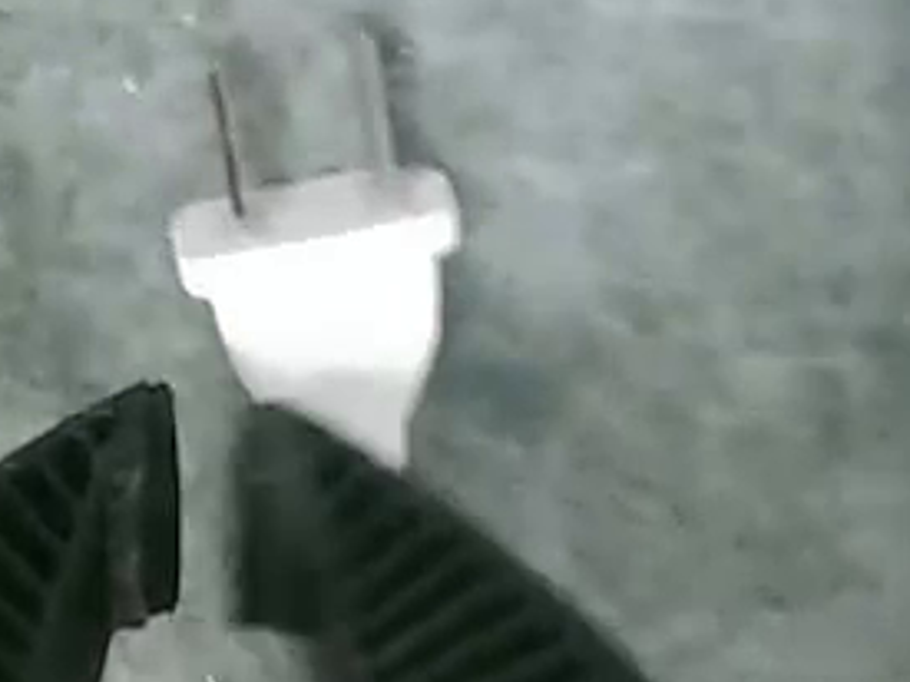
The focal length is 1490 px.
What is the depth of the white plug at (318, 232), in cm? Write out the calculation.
True size ~ 2.3 cm
Edges: (196, 200), (442, 265)
Apparent size = sqrt((442 - 196)**2 + (265 - 200)**2) = 254 px
Distance from the camera = focal length * true size / apparent size = 1490 * 2.3 / 254 = 13.5 cm
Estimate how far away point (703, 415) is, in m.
0.149
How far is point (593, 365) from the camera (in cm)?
14.6
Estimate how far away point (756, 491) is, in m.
0.153
